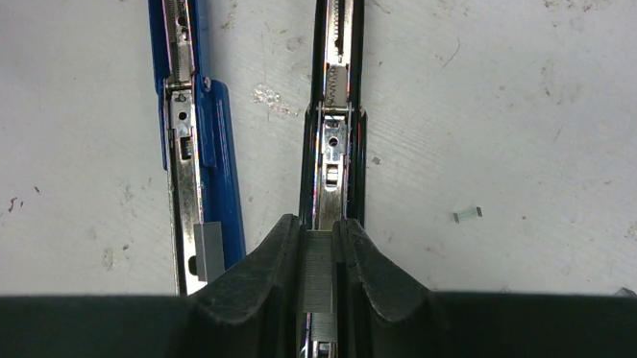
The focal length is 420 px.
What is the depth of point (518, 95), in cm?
21.7
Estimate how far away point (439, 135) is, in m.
0.218
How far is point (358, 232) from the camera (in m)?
0.125
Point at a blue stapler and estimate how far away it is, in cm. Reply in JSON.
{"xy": [193, 97], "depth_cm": 19.7}
